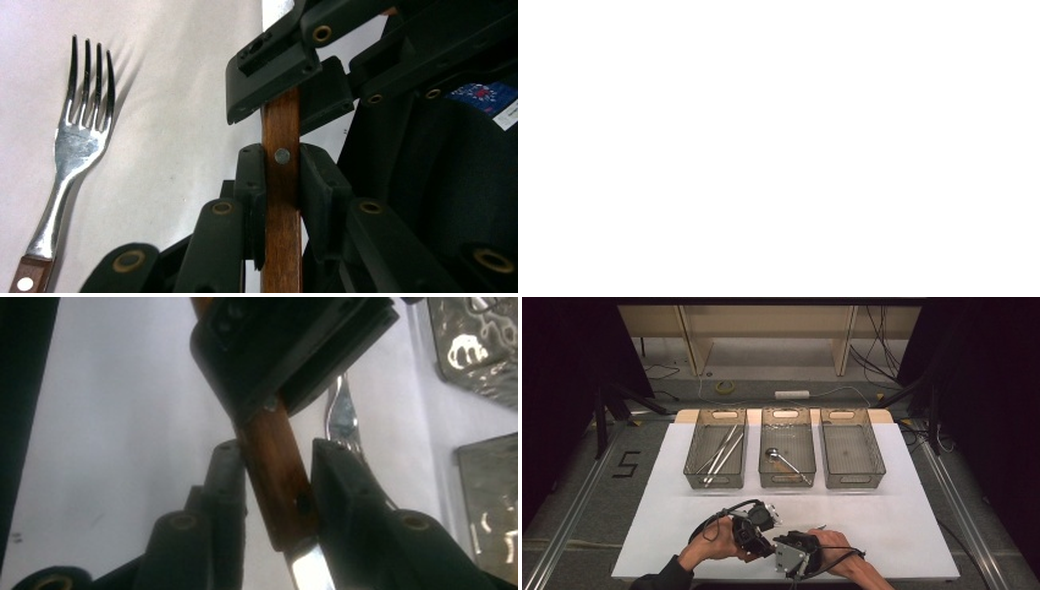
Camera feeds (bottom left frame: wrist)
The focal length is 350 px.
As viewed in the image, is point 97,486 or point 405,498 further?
point 405,498

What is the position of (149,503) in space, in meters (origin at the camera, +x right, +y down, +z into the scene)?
(-0.039, 0.021, 0.121)

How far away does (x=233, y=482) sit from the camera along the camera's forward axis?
0.07m

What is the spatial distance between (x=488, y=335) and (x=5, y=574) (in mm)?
281

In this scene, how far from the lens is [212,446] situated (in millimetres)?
140

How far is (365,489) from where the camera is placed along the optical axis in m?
0.07

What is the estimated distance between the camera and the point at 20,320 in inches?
4.44

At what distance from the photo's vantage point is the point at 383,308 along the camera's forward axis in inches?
3.10

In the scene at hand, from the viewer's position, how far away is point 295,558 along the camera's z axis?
0.241 ft

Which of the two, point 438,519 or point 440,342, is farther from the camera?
point 440,342

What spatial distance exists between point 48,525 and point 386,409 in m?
0.18

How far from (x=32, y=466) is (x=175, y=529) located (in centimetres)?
7.0

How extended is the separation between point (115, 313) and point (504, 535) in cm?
23.8

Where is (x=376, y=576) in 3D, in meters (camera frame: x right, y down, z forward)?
(0.022, 0.025, 0.067)

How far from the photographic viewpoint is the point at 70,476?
109 mm

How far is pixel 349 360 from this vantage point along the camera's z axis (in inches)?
3.40

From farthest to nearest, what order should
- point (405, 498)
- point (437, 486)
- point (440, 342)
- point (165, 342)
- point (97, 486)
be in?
point (440, 342) > point (437, 486) > point (405, 498) > point (165, 342) > point (97, 486)

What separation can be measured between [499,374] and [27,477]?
0.939 ft

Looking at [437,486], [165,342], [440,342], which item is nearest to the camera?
[165,342]

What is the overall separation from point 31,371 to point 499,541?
25.3 centimetres

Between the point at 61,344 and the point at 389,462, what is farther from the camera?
the point at 389,462

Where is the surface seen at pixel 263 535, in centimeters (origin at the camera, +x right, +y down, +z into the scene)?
(0.2, 3.8, 14.3)

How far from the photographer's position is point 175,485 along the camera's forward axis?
127 mm
